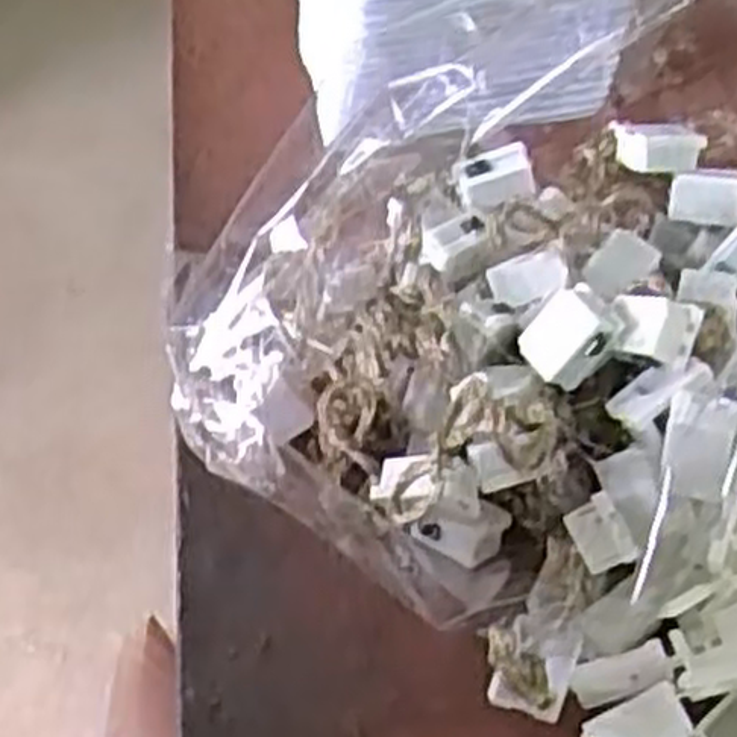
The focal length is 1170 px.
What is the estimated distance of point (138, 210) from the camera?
1.682m

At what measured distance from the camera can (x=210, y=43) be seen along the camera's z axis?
2.099 ft

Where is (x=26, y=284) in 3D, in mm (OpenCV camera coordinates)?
(-480, -118, 1620)

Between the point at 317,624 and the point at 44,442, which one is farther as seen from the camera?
the point at 44,442

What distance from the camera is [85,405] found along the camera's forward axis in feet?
4.579

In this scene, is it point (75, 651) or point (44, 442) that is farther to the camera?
point (44, 442)

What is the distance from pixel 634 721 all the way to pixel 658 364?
9.6 cm

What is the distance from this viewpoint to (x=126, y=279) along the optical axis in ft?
5.229

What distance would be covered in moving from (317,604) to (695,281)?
15.8 cm

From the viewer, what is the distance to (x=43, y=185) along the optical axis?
5.693ft

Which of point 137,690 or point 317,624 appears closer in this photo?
point 317,624

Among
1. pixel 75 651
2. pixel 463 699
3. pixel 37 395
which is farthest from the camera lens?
pixel 37 395

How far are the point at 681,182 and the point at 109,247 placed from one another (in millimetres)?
1330

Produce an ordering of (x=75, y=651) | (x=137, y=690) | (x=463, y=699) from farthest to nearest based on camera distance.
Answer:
(x=75, y=651) → (x=137, y=690) → (x=463, y=699)

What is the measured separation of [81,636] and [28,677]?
0.062 meters

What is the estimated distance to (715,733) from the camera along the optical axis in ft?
1.058

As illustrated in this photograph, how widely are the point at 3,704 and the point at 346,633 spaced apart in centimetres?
86.0

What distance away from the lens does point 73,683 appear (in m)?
1.112

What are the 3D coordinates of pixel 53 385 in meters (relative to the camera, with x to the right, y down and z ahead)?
(-0.388, 0.021, 1.429)

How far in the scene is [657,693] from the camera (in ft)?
1.024

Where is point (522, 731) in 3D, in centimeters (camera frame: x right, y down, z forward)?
(4.1, 9.8, 32.6)

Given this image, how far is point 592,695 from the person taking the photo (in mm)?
326

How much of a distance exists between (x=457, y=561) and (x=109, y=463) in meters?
1.005
